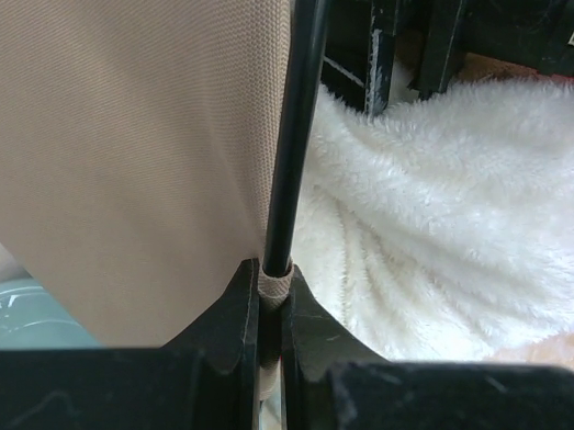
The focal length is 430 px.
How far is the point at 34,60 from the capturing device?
0.137m

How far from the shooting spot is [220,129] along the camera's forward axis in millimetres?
112

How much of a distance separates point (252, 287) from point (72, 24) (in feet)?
0.308

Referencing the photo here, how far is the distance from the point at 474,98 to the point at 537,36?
0.036m

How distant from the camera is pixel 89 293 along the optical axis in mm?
200

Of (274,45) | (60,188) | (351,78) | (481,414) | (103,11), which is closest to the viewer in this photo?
(481,414)

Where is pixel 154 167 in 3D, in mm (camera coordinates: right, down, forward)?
(-44, -16, 141)

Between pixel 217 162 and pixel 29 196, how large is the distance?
0.107 metres

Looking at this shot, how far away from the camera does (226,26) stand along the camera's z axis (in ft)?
0.301

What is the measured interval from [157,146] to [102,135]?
24 mm

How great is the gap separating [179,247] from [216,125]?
0.194 feet

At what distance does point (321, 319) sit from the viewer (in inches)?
3.69

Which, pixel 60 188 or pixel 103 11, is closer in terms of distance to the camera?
pixel 103 11

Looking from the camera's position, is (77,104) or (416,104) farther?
(416,104)

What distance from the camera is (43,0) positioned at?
4.86 inches

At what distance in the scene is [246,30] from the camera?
89 millimetres

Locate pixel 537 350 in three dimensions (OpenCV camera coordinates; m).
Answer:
(0.235, 0.128, 0.409)

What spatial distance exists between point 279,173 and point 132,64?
0.215ft

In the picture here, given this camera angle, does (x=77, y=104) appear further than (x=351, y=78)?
No

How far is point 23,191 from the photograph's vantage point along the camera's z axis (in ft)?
0.581

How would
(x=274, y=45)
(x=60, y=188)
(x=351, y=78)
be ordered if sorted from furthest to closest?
(x=351, y=78), (x=60, y=188), (x=274, y=45)

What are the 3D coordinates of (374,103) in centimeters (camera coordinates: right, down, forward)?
(3.9, -5.0, 19.5)

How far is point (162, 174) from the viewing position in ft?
0.462
